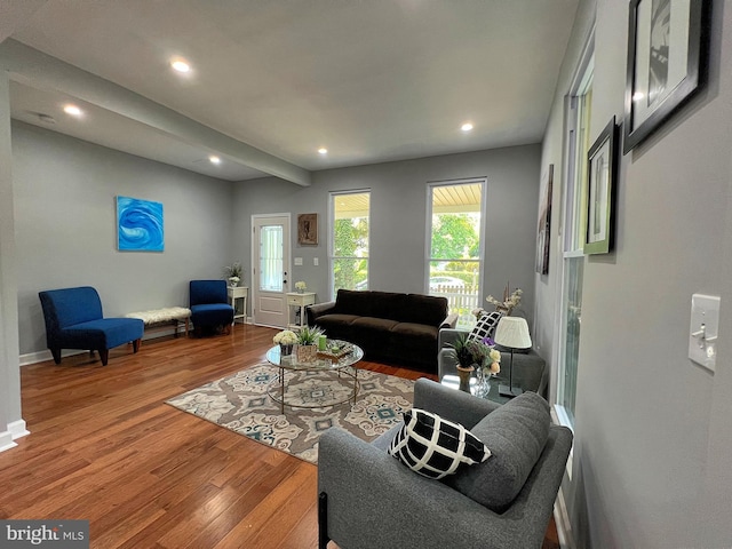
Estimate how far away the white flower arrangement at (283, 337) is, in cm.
269.9
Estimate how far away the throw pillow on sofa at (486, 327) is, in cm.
258.4
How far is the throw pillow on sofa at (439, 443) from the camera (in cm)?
94.4
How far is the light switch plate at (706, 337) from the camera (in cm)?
49.8
